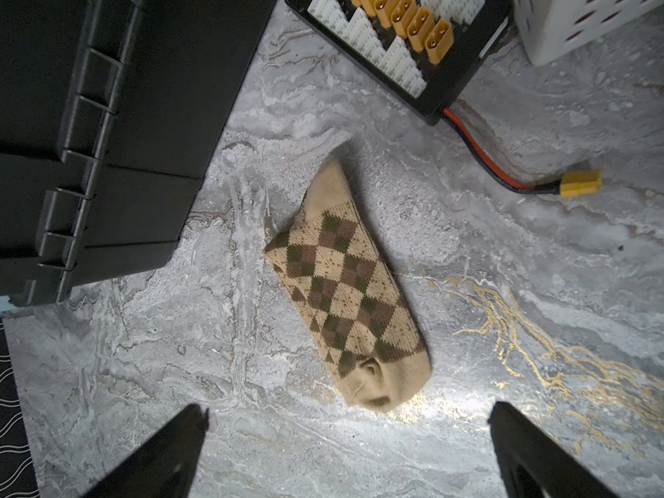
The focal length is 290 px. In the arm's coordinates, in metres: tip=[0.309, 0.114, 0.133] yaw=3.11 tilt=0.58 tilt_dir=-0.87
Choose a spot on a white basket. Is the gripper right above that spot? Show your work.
White basket: pixel (556, 24)
Going straight down, the gripper lands at: (423, 323)
Offset right in the image ~ 0.065 m
Offset up in the image ~ 0.143 m
Image right, in the arm's axes = (cos(yaw), sin(yaw)) = (cos(3.11), sin(3.11)) = (-1.000, 0.032)
Image up, in the arm's axes = (-sin(yaw), cos(yaw)) = (-0.032, -1.000)
Move = offset right * image right + offset up * image up = 0.065 * (-1.000, 0.032) + 0.143 * (-0.032, -1.000) = (-0.070, -0.141) m
Goal = tip + move = (0.309, 0.114) + (-0.070, -0.141) = (0.239, -0.027) m
Length of the move = sqrt((-0.070)**2 + (-0.141)**2) = 0.157 m
Lined up (within 0.02 m)? 0.157 >= 0.02, so no
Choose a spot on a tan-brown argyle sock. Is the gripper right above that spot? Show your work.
Tan-brown argyle sock: pixel (327, 263)
Going straight down, the gripper lands at: (423, 323)
Offset right in the image ~ -0.071 m
Offset up in the image ~ 0.040 m
Image right, in the arm's axes = (cos(yaw), sin(yaw)) = (cos(3.11), sin(3.11)) = (-1.000, 0.032)
Image up, in the arm's axes = (-sin(yaw), cos(yaw)) = (-0.032, -1.000)
Move = offset right * image right + offset up * image up = -0.071 * (-1.000, 0.032) + 0.040 * (-0.032, -1.000) = (0.070, -0.042) m
Goal = tip + move = (0.309, 0.114) + (0.070, -0.042) = (0.379, 0.072) m
Length of the move = sqrt(0.070**2 + (-0.042)**2) = 0.082 m
Lined up (within 0.02 m)? 0.082 >= 0.02, so no
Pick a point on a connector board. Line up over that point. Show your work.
Connector board: pixel (420, 44)
Going straight down, the gripper lands at: (423, 323)
Offset right in the image ~ 0.001 m
Offset up in the image ~ 0.168 m
Image right, in the arm's axes = (cos(yaw), sin(yaw)) = (cos(3.11), sin(3.11)) = (-1.000, 0.032)
Image up, in the arm's axes = (-sin(yaw), cos(yaw)) = (-0.032, -1.000)
Move = offset right * image right + offset up * image up = 0.001 * (-1.000, 0.032) + 0.168 * (-0.032, -1.000) = (-0.006, -0.168) m
Goal = tip + move = (0.309, 0.114) + (-0.006, -0.168) = (0.303, -0.054) m
Length of the move = sqrt((-0.006)**2 + (-0.168)**2) = 0.168 m
Lined up before the move (within 0.02 m)? 0.168 >= 0.02, so no
